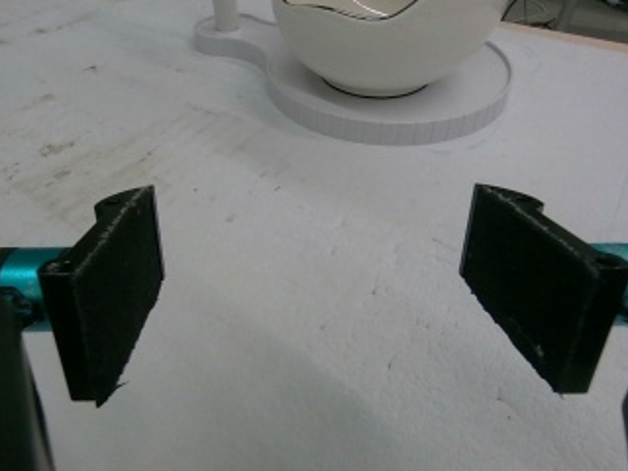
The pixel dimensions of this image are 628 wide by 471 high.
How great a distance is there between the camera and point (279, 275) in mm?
186

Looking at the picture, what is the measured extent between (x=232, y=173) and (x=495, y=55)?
0.214 metres

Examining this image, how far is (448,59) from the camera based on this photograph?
239 millimetres

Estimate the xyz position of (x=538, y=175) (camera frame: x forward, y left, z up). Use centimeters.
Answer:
(23.8, -11.9, 3.2)

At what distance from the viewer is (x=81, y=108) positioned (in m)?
0.287

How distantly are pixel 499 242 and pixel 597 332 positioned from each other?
2.8 centimetres

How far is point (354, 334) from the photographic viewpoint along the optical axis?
16.7cm

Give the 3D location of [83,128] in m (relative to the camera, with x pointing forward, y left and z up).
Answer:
(0.269, 0.153, 0.071)

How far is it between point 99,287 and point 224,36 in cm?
31.7

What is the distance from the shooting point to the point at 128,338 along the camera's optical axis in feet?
0.284

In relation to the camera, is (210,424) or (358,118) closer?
(210,424)

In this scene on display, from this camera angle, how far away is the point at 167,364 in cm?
15.6

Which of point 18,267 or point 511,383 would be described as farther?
point 511,383

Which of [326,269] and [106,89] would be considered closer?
[326,269]

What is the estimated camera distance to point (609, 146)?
0.848ft

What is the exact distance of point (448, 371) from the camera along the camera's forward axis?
0.516ft

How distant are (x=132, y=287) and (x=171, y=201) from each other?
0.138 meters
